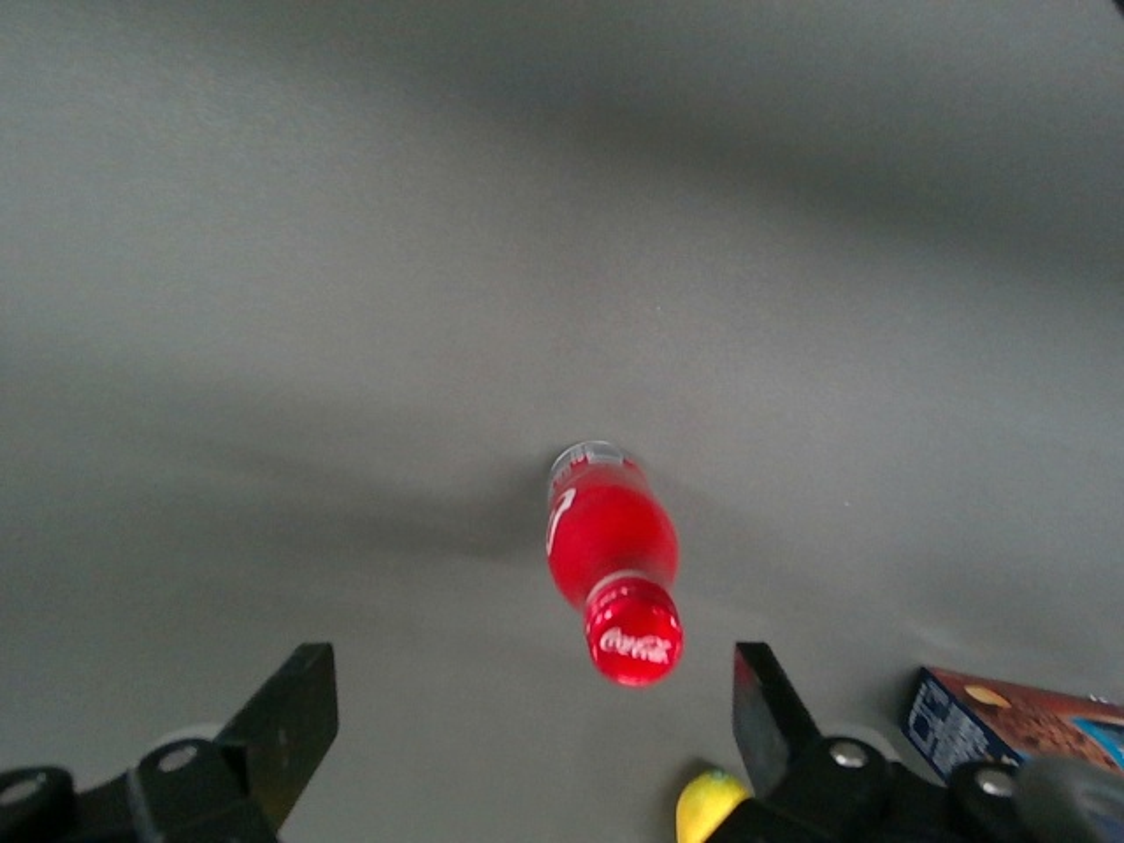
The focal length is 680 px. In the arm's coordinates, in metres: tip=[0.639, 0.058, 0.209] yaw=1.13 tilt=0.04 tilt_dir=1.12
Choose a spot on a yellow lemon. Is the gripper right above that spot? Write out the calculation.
Yellow lemon: at (710, 803)
Where the gripper would land: (536, 476)
Error right in the picture: about 0.088 m
Error up in the picture: about -0.182 m
Picture right, in the arm's axes = (cos(yaw), sin(yaw)) = (cos(1.13), sin(1.13)) = (0.427, 0.904)
Picture up, in the arm's axes = (-sin(yaw), cos(yaw)) = (-0.904, 0.427)
Move = error right * picture right + error up * picture up = 0.088 * (0.427, 0.904) + (-0.182) * (-0.904, 0.427) = (0.202, 0.002) m
New position = tip + move = (0.639, 0.058) + (0.202, 0.002) = (0.841, 0.060) m
Length of the move = sqrt(0.202^2 + 0.002^2) = 0.202 m
Lined up (within 0.02 m)? 0.202 >= 0.02, so no
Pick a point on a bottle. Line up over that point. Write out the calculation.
Bottle: at (617, 559)
Where the gripper would land: (536, 476)
Error right in the picture: about 0.028 m
Error up in the picture: about 0.000 m
Picture right, in the arm's axes = (cos(yaw), sin(yaw)) = (cos(1.13), sin(1.13)) = (0.427, 0.904)
Picture up, in the arm's axes = (-sin(yaw), cos(yaw)) = (-0.904, 0.427)
Move = error right * picture right + error up * picture up = 0.028 * (0.427, 0.904) + 0.000 * (-0.904, 0.427) = (0.012, 0.025) m
New position = tip + move = (0.639, 0.058) + (0.012, 0.025) = (0.651, 0.083) m
Length of the move = sqrt(0.012^2 + 0.025^2) = 0.028 m
Lined up to begin with (within 0.02 m)? 0.028 >= 0.02, so no
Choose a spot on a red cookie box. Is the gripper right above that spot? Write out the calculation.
Red cookie box: at (1012, 724)
Where the gripper would land: (536, 476)
Error right in the picture: about 0.239 m
Error up in the picture: about -0.131 m
Picture right, in the arm's axes = (cos(yaw), sin(yaw)) = (cos(1.13), sin(1.13)) = (0.427, 0.904)
Picture up, in the arm's axes = (-sin(yaw), cos(yaw)) = (-0.904, 0.427)
Move = error right * picture right + error up * picture up = 0.239 * (0.427, 0.904) + (-0.131) * (-0.904, 0.427) = (0.220, 0.160) m
New position = tip + move = (0.639, 0.058) + (0.220, 0.160) = (0.859, 0.218) m
Length of the move = sqrt(0.220^2 + 0.160^2) = 0.272 m
Lined up (within 0.02 m)? 0.272 >= 0.02, so no
